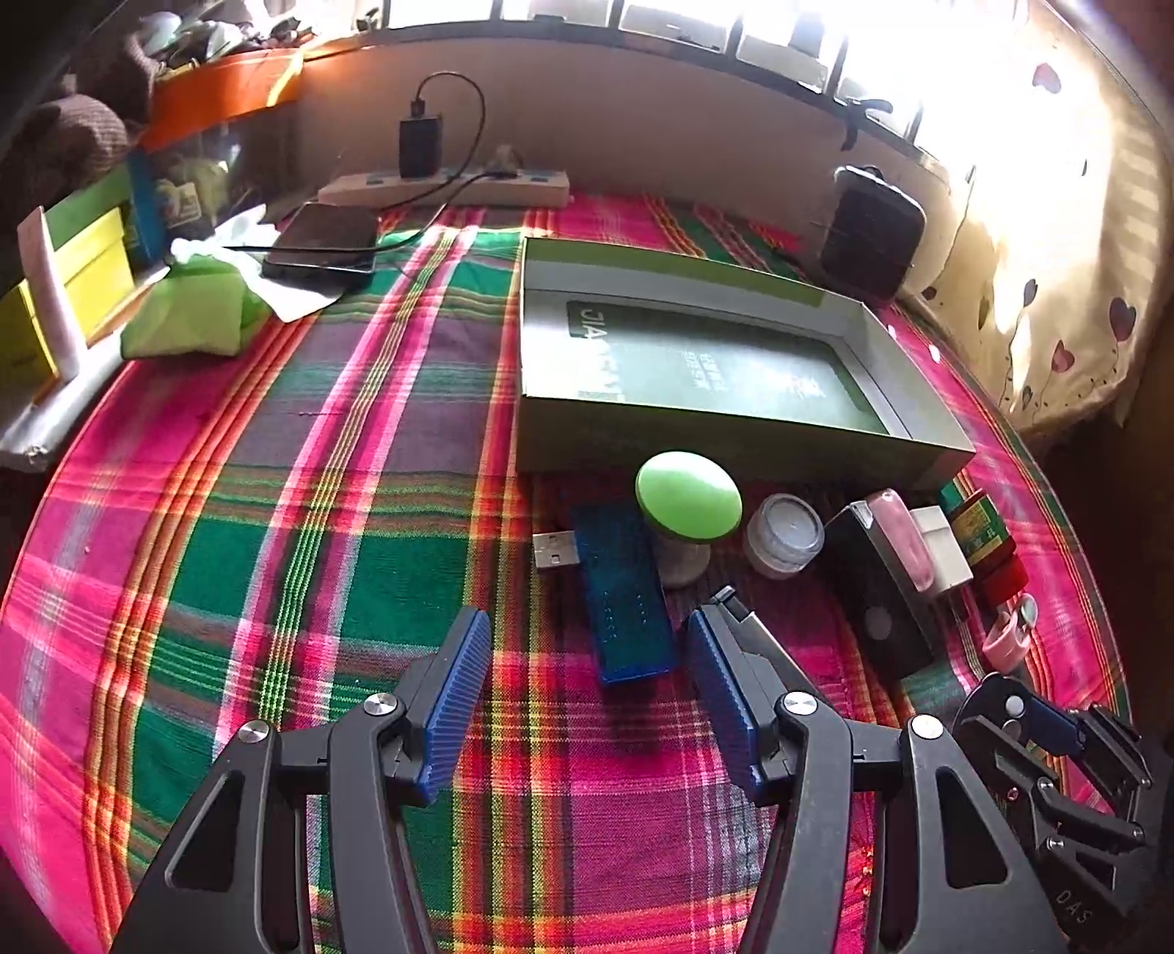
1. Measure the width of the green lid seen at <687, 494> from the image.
1.3 inches.
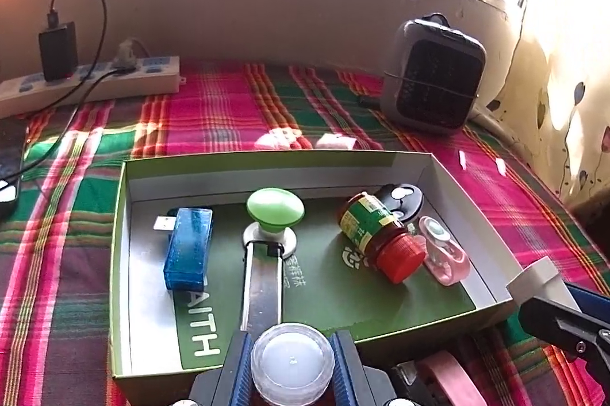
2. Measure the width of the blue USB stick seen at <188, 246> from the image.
0.9 inches.
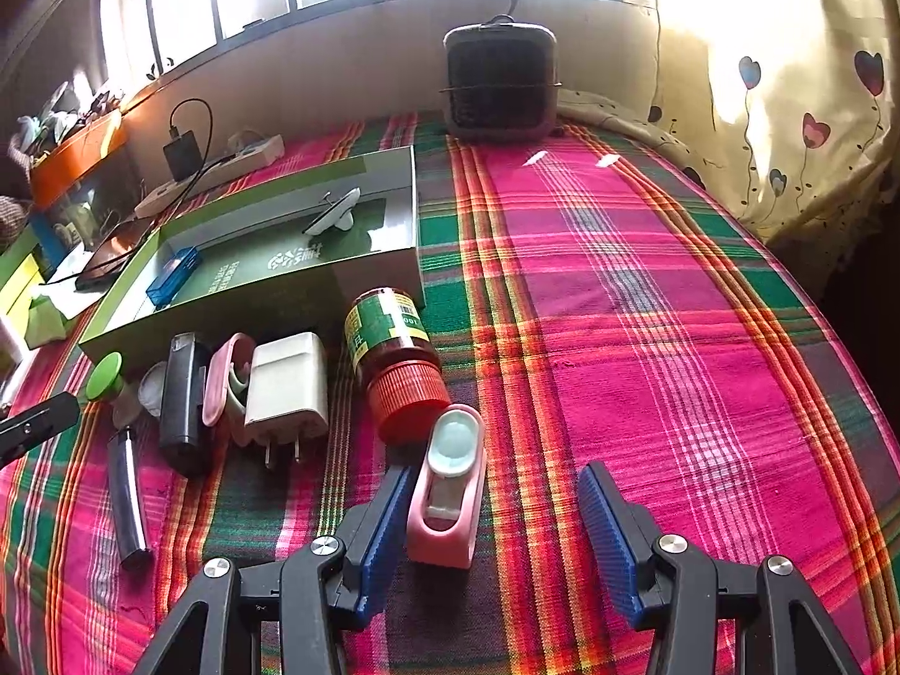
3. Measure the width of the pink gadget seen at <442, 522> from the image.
0.7 inches.
